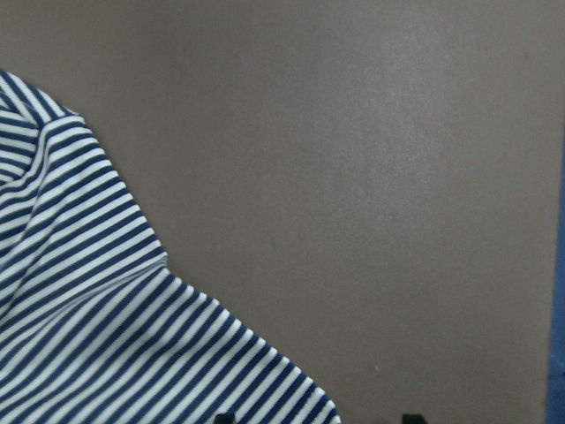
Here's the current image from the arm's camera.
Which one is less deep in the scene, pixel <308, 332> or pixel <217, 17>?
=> Pixel <308, 332>
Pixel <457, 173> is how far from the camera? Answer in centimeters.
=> Roughly 19.1 cm
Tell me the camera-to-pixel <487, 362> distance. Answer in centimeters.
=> Roughly 17.0 cm
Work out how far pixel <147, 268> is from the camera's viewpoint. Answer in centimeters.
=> Roughly 17.3 cm
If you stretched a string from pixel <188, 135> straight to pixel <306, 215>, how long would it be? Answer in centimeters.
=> Roughly 6.7 cm
